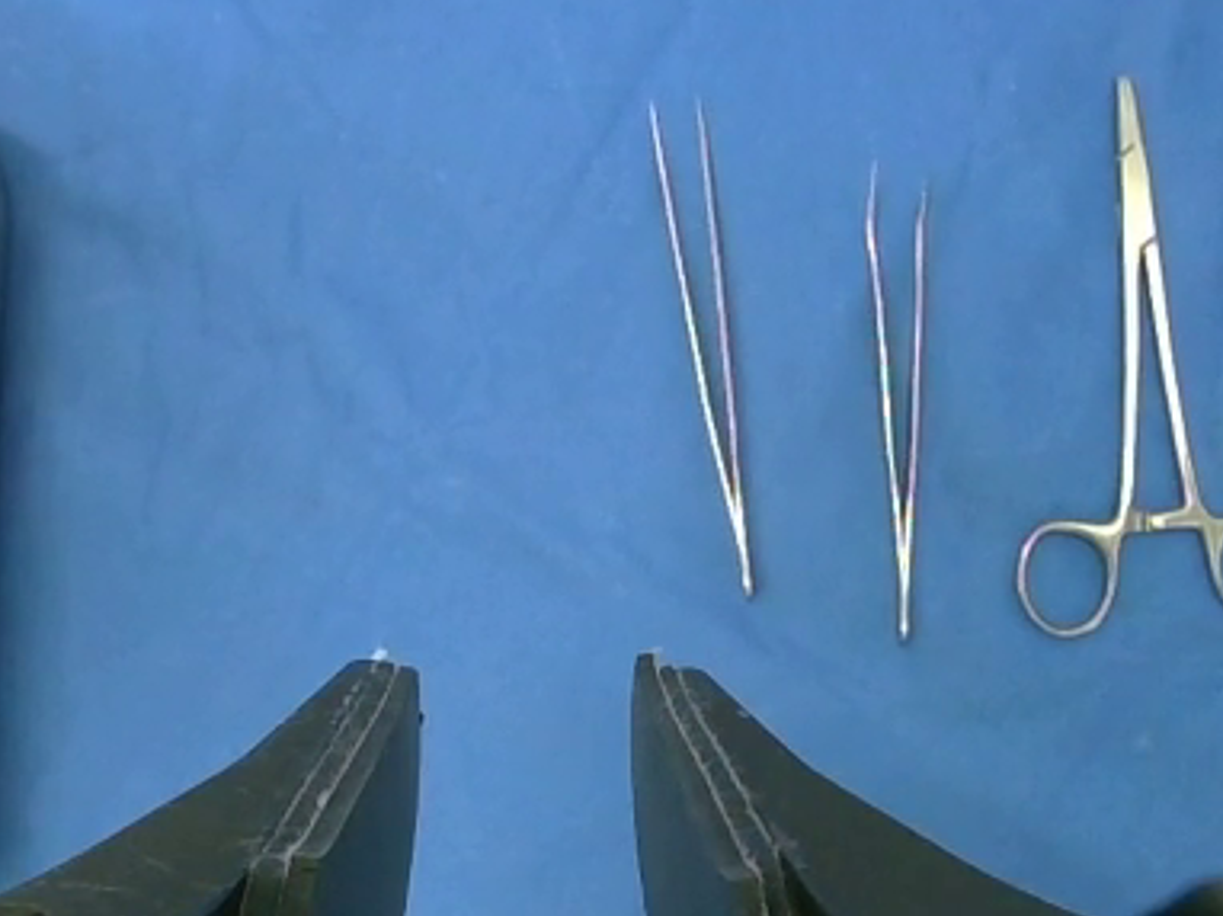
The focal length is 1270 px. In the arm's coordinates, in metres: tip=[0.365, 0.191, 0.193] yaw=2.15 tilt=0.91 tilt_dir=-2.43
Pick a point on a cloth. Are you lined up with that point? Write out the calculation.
Cloth: at (308, 36)
Where the gripper would land, going straight down: (627, 609)
Gap right in the image ≈ -0.088 m
Gap up in the image ≈ 0.157 m
Image right, in the arm's axes = (cos(yaw), sin(yaw)) = (cos(2.15), sin(2.15)) = (-0.547, 0.837)
Image up, in the arm's axes = (-sin(yaw), cos(yaw)) = (-0.837, -0.547)
Move = gap right × image right + gap up × image up = -0.088 × (-0.547, 0.837) + 0.157 × (-0.837, -0.547) = (-0.083, -0.160) m
Goal = tip + move = (0.365, 0.191) + (-0.083, -0.160) = (0.282, 0.031) m
Length of the move = √((-0.083)² + (-0.160)²) = 0.180 m
Lined up (within 0.02 m)? 0.180 ≥ 0.02, so no
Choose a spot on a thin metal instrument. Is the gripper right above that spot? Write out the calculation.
Thin metal instrument: at (718, 424)
Where the gripper would land, going straight down: (627, 609)
Gap right in the image ≈ 0.023 m
Gap up in the image ≈ 0.048 m
Image right, in the arm's axes = (cos(yaw), sin(yaw)) = (cos(2.15), sin(2.15)) = (-0.547, 0.837)
Image up, in the arm's axes = (-sin(yaw), cos(yaw)) = (-0.837, -0.547)
Move = gap right × image right + gap up × image up = 0.023 × (-0.547, 0.837) + 0.048 × (-0.837, -0.547) = (-0.053, -0.007) m
Goal = tip + move = (0.365, 0.191) + (-0.053, -0.007) = (0.312, 0.184) m
Length of the move = √((-0.053)² + (-0.007)²) = 0.053 m
Lined up (within 0.02 m)? 0.053 ≥ 0.02, so no
